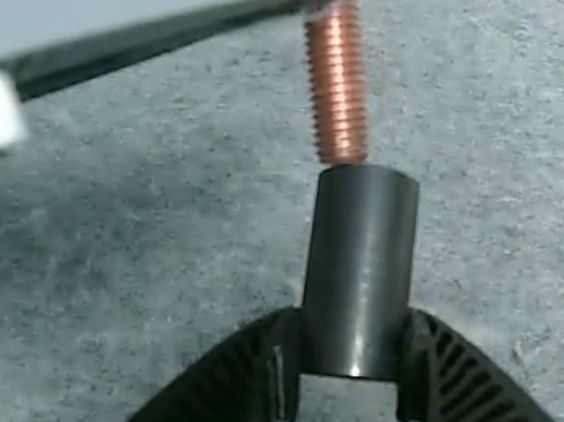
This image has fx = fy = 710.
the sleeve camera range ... 5 inches.
